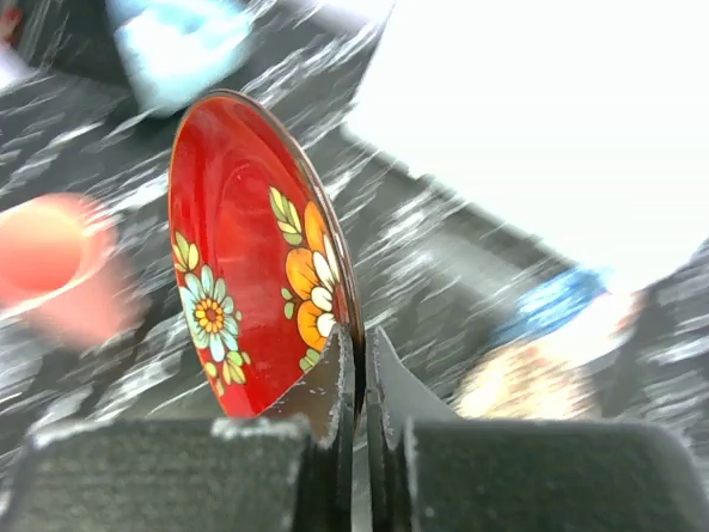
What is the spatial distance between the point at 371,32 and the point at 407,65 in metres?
0.209

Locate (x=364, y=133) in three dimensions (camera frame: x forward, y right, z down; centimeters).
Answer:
(58.5, 1.2, -16.5)

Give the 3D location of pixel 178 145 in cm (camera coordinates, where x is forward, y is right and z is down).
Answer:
(21.6, -8.0, -5.5)

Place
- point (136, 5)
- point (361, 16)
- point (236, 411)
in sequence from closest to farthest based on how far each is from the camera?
1. point (236, 411)
2. point (136, 5)
3. point (361, 16)

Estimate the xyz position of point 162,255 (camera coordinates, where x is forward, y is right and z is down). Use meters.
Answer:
(0.495, -0.202, -0.011)

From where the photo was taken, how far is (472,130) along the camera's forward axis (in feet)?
1.775

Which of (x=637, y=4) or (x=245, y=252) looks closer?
(x=245, y=252)

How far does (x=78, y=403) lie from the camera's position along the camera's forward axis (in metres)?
0.415

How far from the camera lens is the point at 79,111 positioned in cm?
57.2

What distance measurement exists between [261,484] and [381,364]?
75 mm

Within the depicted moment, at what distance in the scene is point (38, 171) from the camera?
1.720ft

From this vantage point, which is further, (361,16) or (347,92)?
(361,16)

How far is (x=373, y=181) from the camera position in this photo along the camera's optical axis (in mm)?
584

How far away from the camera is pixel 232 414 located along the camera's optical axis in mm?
252

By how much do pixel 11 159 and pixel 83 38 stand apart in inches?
13.30

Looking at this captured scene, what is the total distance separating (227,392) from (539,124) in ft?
1.451

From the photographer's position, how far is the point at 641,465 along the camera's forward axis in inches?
1.20

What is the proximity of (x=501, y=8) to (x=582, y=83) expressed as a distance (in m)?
0.119

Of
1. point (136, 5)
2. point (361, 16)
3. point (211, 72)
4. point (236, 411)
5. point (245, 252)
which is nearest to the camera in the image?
point (245, 252)

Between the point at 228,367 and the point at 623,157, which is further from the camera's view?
the point at 623,157

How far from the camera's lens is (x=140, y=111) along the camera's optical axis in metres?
0.582

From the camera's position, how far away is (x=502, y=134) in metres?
0.531

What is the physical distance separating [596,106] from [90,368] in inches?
22.48
